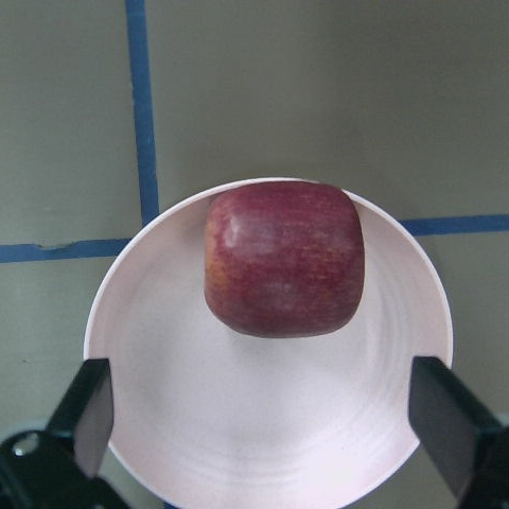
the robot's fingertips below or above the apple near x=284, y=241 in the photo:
below
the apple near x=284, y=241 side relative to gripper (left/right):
right
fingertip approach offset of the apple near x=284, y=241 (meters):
0.05
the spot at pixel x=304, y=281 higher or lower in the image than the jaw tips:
higher
